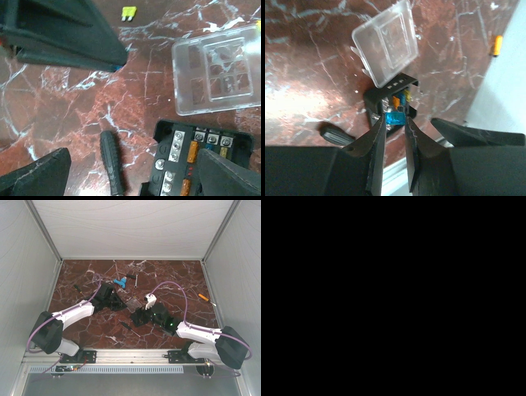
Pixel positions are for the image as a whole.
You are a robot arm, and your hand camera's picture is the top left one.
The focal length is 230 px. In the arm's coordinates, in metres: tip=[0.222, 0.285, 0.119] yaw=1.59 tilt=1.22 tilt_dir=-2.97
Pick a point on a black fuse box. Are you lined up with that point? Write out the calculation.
Black fuse box: pixel (188, 165)
Going straight down, the gripper lands at: (161, 168)
Offset right in the picture ~ 0.026 m
Offset up in the picture ~ 0.001 m
Picture right, in the arm's axes = (cos(yaw), sin(yaw)) = (cos(1.59), sin(1.59)) = (-0.019, 1.000)
Picture up, in the arm's axes = (-sin(yaw), cos(yaw)) = (-1.000, -0.019)
Move = offset right * picture right + offset up * picture up = 0.026 * (-0.019, 1.000) + 0.001 * (-1.000, -0.019) = (-0.001, 0.026) m
Goal = tip + move = (0.222, 0.285) + (-0.001, 0.026) = (0.221, 0.311) m
Length of the move = sqrt((-0.001)**2 + 0.026**2) = 0.026 m
Lined up (within 0.02 m)? 0.026 >= 0.02, so no
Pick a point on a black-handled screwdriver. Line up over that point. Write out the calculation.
Black-handled screwdriver: pixel (111, 162)
Going straight down, the gripper lands at: (161, 168)
Offset right in the picture ~ -0.058 m
Offset up in the picture ~ 0.010 m
Picture right, in the arm's axes = (cos(yaw), sin(yaw)) = (cos(1.59), sin(1.59)) = (-0.019, 1.000)
Picture up, in the arm's axes = (-sin(yaw), cos(yaw)) = (-1.000, -0.019)
Move = offset right * picture right + offset up * picture up = -0.058 * (-0.019, 1.000) + 0.010 * (-1.000, -0.019) = (-0.009, -0.058) m
Goal = tip + move = (0.222, 0.285) + (-0.009, -0.058) = (0.213, 0.227) m
Length of the move = sqrt((-0.009)**2 + (-0.058)**2) = 0.059 m
Lined up already (within 0.02 m)? 0.059 >= 0.02, so no
